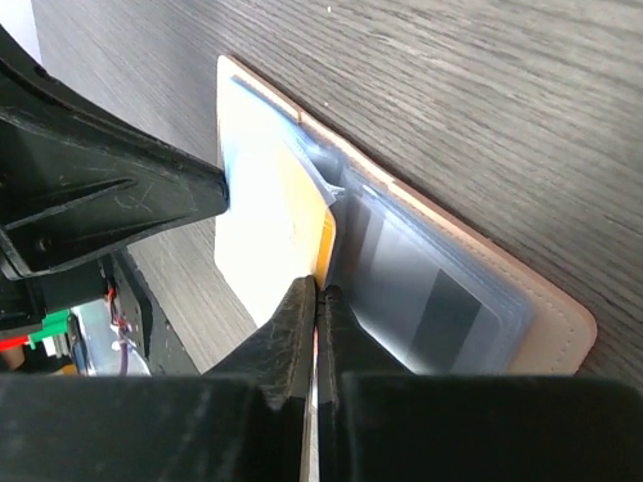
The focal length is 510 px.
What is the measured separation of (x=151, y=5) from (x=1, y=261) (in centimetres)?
14.0

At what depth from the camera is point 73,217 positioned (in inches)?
7.67

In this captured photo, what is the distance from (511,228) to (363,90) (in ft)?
0.178

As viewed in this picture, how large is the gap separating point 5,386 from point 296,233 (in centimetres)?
12.9

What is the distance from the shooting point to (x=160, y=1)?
0.766 feet

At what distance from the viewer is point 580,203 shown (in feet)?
0.302

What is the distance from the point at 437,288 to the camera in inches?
4.95

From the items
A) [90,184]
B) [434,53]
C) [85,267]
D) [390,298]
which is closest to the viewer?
[434,53]

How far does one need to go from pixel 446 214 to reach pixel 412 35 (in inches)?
1.66

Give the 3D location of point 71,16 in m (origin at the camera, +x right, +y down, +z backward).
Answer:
(-0.194, -0.175, -0.385)

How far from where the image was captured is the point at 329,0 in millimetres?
135

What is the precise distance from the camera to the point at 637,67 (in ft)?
0.258

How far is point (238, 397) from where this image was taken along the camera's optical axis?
0.038m

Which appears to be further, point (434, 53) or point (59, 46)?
point (59, 46)

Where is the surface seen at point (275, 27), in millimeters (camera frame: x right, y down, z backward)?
(-15, -68, -159)

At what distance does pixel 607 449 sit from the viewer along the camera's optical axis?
0.032 metres

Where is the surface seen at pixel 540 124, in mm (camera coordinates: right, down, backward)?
(42, -22, -95)

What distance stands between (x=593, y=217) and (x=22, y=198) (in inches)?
7.36

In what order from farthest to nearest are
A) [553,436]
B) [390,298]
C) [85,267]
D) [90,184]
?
[85,267] → [90,184] → [390,298] → [553,436]

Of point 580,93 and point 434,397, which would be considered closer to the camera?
point 434,397

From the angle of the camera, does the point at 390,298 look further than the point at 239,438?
Yes

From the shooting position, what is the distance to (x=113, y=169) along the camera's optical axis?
185 mm
